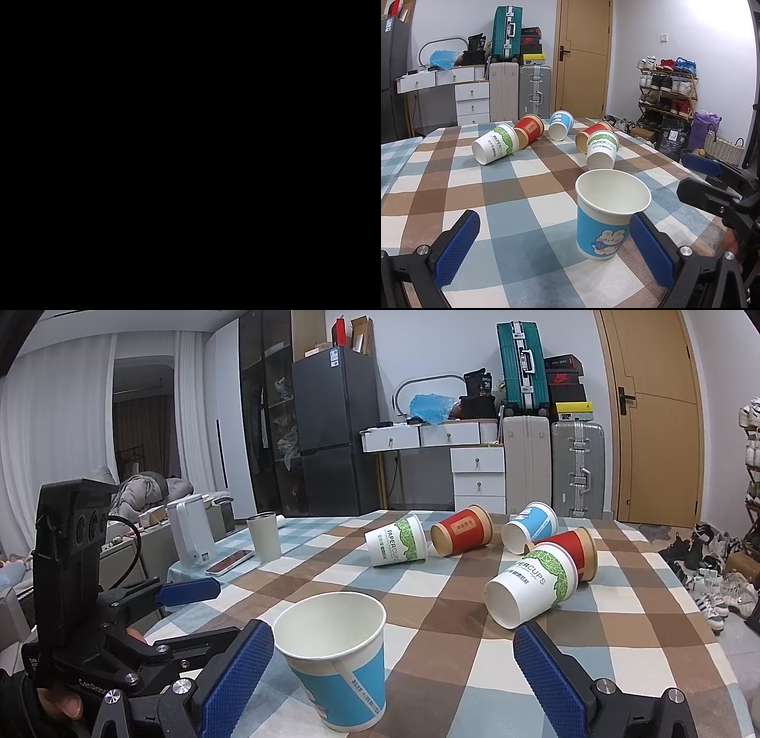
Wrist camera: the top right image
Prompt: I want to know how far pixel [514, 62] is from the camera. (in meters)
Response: 1.620

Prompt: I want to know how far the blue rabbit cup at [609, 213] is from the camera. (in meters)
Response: 0.134

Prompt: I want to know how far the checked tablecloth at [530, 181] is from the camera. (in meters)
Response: 0.309

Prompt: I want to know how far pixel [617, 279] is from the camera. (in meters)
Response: 0.153

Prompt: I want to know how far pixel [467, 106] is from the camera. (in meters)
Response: 1.523

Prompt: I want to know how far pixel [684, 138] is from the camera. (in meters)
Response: 1.438

